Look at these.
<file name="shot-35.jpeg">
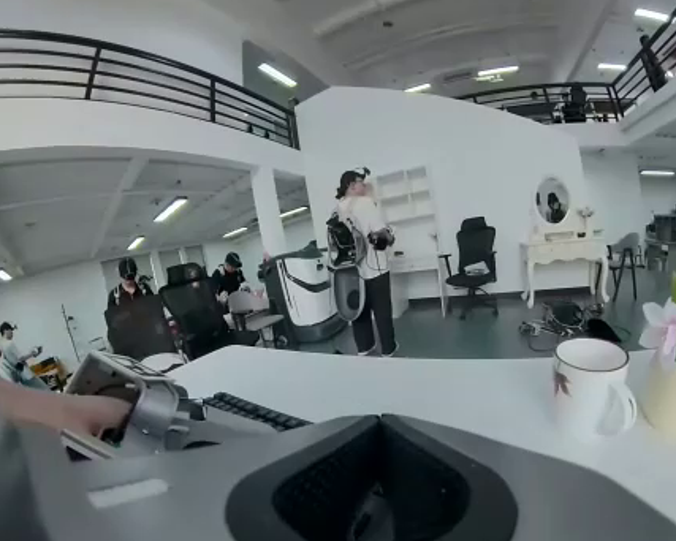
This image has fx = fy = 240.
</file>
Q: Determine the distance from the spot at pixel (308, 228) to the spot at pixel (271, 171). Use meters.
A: about 3.11m
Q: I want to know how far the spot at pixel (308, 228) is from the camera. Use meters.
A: about 6.43m
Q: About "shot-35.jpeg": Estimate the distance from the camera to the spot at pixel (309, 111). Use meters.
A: about 3.65m
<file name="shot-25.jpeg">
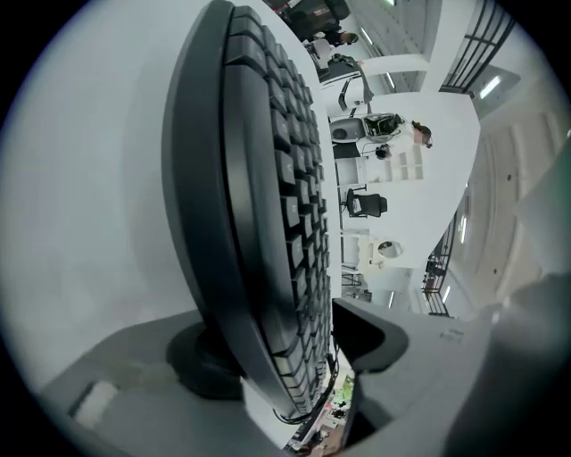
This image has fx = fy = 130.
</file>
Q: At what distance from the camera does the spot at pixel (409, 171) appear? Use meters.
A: about 1.96m
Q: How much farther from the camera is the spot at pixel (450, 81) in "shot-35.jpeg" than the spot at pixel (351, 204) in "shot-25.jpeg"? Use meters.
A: 2.78m
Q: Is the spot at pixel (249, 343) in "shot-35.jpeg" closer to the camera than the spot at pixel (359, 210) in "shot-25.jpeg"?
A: yes
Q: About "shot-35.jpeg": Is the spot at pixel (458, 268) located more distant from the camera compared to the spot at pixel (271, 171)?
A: no
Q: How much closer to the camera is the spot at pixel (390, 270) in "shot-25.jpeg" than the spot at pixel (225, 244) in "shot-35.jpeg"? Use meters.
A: 2.98m
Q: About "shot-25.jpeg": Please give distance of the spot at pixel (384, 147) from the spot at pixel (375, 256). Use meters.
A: about 2.38m
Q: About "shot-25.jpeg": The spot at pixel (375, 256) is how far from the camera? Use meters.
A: about 2.81m
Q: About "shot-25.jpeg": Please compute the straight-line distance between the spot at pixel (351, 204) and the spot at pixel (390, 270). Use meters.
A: about 3.71m
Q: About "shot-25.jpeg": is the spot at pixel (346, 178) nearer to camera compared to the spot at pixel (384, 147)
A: no
